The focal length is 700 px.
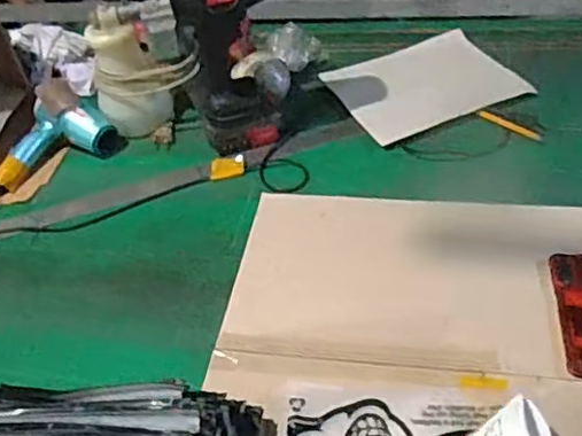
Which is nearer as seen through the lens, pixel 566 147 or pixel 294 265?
pixel 294 265

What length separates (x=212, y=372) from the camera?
29.79 inches

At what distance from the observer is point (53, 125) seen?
106.4 centimetres

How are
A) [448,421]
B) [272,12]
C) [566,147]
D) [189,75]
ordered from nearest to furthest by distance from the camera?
[448,421] → [566,147] → [189,75] → [272,12]

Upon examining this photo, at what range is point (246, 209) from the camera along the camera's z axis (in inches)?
37.75

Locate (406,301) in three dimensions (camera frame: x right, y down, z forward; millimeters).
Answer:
(135, 97, 815)

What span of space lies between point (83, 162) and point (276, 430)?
56.4cm

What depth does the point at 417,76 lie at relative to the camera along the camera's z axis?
1.108 metres

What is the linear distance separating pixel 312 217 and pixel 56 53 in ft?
2.074

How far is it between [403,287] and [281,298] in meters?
0.144

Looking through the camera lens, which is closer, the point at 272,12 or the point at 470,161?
the point at 470,161

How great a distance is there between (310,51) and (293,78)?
55mm

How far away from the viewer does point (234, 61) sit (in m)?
1.118

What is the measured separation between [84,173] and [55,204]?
0.065 m

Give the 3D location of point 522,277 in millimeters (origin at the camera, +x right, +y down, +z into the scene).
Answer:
(268, 68, 809)

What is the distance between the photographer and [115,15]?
1014 mm

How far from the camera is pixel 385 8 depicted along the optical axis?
1346 mm

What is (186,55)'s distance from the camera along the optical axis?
1059 millimetres

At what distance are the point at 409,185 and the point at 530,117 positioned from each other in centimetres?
21.8

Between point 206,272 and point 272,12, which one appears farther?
point 272,12

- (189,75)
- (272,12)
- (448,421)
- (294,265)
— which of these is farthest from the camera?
(272,12)

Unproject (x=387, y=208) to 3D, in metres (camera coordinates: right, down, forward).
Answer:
(0.127, -0.013, 0.923)

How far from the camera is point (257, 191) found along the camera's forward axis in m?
0.983
